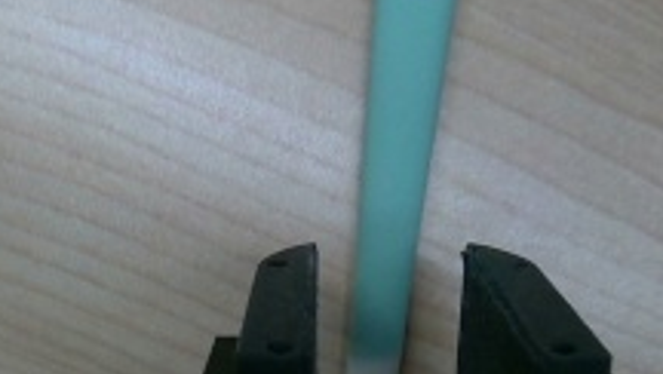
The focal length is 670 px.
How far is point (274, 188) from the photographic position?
5.06 inches

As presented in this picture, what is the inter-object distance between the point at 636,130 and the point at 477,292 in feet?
0.20

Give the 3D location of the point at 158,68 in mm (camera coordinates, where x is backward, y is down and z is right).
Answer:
(-127, -22, -32)

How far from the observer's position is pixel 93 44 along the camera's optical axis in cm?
12.7

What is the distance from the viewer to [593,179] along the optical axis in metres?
0.13

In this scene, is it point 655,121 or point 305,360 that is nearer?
point 305,360

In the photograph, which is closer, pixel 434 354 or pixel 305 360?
pixel 305 360

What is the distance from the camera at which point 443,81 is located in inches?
5.06

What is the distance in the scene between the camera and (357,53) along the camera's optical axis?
5.10 inches

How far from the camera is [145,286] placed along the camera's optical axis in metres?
0.13

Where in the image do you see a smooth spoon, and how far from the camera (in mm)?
(397, 197), 125 mm

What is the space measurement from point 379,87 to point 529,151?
0.03m

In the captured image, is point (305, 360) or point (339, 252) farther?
point (339, 252)

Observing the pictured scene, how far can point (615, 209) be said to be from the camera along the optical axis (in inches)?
5.04

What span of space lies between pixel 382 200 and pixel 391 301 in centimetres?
1.9

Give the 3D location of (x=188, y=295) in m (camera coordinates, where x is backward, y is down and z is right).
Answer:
(-0.127, 0.021, -0.027)

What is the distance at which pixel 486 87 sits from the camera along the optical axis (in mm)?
129

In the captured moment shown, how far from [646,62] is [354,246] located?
66 millimetres
